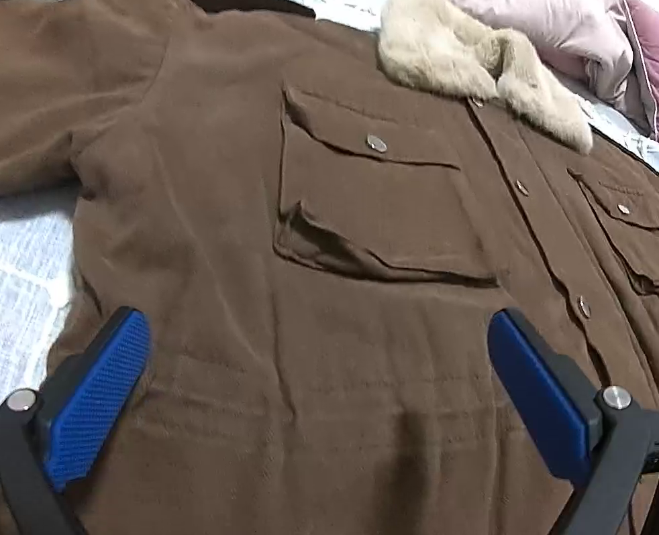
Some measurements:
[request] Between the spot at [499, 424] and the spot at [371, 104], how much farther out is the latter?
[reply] About 118 mm
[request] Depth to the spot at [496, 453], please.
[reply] About 146 mm
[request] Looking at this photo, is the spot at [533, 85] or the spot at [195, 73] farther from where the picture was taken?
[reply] The spot at [533, 85]
